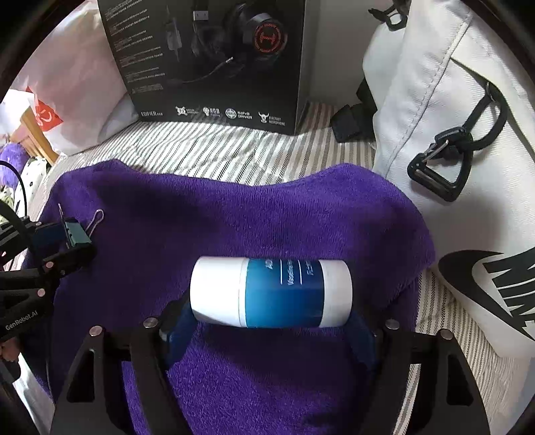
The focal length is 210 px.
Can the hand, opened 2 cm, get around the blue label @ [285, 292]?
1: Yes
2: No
2: No
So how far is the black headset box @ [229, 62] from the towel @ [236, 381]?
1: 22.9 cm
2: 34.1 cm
1: 22.9 cm
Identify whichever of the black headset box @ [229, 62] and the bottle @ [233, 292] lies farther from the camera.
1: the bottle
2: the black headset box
2: the black headset box
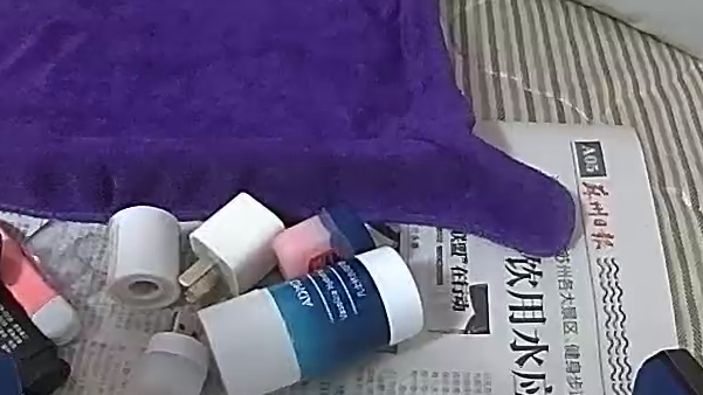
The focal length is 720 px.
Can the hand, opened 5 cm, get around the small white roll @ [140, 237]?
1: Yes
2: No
1: Yes
